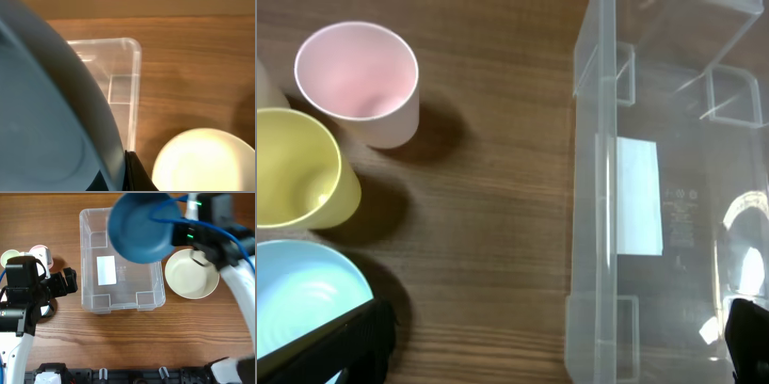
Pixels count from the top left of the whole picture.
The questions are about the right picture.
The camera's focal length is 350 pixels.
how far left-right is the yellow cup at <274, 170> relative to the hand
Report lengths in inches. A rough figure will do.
8 inches left.

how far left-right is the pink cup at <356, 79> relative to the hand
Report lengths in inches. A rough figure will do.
7 inches left.

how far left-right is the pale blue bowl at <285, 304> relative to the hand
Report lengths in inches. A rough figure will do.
8 inches left.

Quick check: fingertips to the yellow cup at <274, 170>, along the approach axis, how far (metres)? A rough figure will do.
Around 0.17 metres.

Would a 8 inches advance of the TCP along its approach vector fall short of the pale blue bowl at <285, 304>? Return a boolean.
False

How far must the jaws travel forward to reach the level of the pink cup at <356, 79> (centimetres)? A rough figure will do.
Around 23 centimetres.

